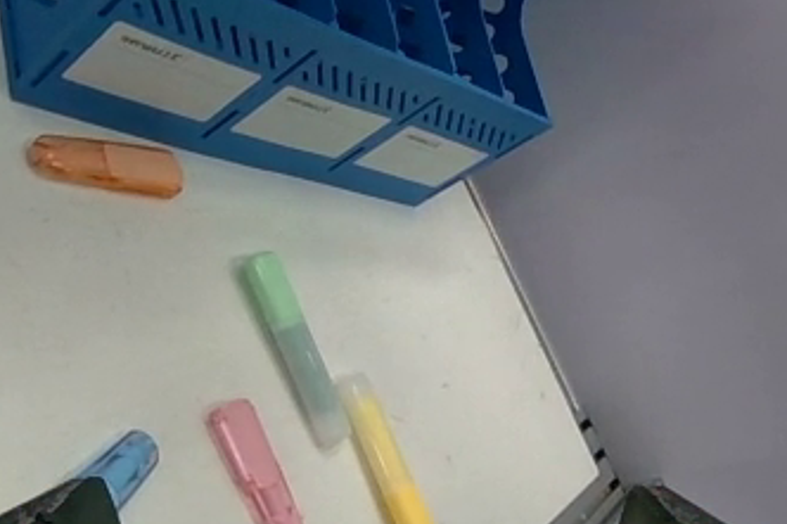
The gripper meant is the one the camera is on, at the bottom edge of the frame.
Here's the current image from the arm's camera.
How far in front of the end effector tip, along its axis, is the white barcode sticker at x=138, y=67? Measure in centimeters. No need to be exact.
33 centimeters.

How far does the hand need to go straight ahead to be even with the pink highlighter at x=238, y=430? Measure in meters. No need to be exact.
0.21 meters.

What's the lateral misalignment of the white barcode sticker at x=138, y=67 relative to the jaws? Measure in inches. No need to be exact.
Left: 5 inches.

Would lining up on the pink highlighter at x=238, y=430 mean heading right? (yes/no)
No.

